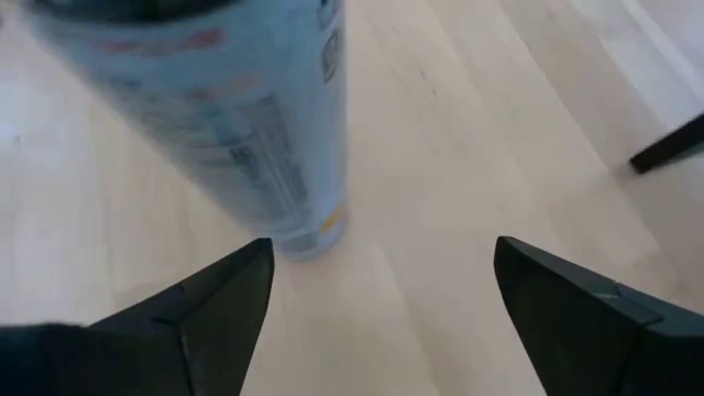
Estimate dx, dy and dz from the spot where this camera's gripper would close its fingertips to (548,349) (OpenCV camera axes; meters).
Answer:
(0.036, 0.017, -0.027)

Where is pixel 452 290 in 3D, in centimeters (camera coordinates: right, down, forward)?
(5.3, 4.8, 18.3)

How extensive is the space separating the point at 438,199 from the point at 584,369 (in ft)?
0.435

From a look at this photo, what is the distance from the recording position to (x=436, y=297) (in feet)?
0.596

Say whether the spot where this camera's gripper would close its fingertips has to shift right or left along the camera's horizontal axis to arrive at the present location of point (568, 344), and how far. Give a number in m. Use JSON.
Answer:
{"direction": "right", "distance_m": 0.037}

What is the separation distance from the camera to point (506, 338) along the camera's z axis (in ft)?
0.574

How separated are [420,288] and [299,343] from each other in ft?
0.216

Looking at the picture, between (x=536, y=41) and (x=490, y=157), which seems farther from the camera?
(x=536, y=41)

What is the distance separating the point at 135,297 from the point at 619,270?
0.825ft

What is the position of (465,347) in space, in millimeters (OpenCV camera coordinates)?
(56, 73, 173)

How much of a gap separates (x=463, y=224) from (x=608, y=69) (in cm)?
15.0

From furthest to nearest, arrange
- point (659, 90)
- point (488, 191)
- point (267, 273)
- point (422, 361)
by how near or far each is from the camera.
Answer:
point (659, 90) > point (488, 191) > point (422, 361) > point (267, 273)

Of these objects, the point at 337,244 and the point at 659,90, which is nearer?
the point at 337,244

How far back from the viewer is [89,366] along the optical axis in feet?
0.131

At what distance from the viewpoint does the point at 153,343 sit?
5.1cm

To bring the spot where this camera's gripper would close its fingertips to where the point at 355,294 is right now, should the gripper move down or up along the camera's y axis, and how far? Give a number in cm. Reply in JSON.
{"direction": "down", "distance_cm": 3.1}

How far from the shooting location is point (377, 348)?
0.173 m

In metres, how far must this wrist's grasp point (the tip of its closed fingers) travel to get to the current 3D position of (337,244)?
0.084

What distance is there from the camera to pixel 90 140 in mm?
213

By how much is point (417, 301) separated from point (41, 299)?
19.1 cm

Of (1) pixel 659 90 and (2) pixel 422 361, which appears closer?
(2) pixel 422 361

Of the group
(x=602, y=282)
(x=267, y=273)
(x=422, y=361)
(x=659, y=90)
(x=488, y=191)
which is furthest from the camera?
(x=659, y=90)

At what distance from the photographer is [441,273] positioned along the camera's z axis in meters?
0.186

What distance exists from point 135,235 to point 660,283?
0.912 ft

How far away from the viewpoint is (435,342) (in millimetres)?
174

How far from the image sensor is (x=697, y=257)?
189 millimetres

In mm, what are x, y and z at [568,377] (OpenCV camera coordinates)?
(47, 39, 77)
